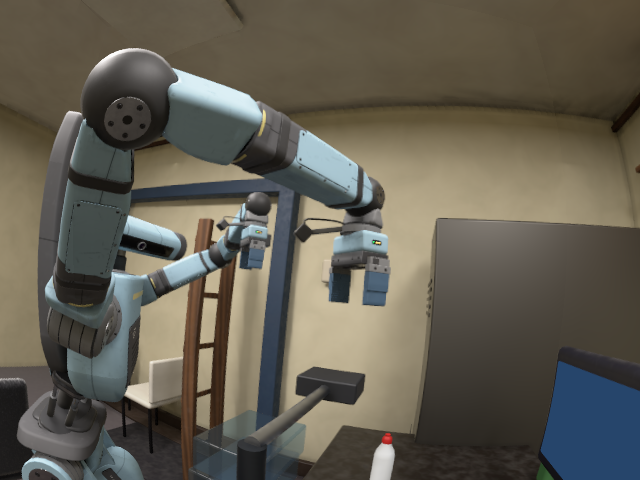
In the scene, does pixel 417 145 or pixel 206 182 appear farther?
pixel 206 182

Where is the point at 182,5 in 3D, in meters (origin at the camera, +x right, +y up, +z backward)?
(-0.789, 1.346, -1.331)

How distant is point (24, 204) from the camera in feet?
8.426

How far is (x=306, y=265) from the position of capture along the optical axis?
2323 mm

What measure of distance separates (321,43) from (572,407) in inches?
85.41

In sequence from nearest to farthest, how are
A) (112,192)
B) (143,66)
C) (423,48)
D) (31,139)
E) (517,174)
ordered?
(143,66), (112,192), (423,48), (517,174), (31,139)

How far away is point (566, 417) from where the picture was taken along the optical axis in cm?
53.3

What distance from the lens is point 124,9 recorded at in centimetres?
127.6

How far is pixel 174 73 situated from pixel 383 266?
0.380 m

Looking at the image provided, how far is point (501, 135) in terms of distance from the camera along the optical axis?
2.052 m

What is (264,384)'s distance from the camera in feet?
6.853

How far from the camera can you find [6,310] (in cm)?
230.3

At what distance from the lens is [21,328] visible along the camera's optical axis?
97.65 inches

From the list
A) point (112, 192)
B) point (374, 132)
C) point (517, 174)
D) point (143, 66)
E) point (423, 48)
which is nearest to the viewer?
point (143, 66)

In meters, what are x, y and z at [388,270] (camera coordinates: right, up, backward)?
(0.105, -0.047, -0.473)

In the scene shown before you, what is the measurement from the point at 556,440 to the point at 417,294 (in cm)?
150.5

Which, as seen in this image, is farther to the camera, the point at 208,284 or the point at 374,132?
the point at 208,284

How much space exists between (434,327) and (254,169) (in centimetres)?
118.3

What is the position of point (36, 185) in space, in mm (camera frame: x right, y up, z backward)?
(-3483, 670, -2711)

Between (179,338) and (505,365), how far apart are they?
2539mm

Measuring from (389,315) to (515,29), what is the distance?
6.648ft

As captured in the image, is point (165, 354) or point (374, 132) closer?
point (374, 132)

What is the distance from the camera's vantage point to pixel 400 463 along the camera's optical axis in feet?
3.283
